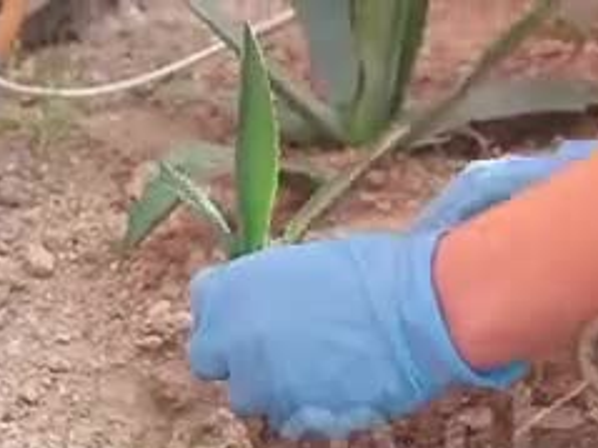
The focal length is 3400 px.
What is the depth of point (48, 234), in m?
1.946
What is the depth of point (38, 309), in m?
1.885
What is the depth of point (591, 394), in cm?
182.1
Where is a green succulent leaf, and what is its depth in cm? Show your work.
Location: (256, 148)
Edge pixels: (248, 26), (256, 249)
Apparent span = √((256 - 248)² + (249 - 26)²) = 223 px
True span ≈ 11.6 cm
Distance from the camera = focal length · true span / apparent span = 3400 · 11.6 / 223 = 176.9 cm
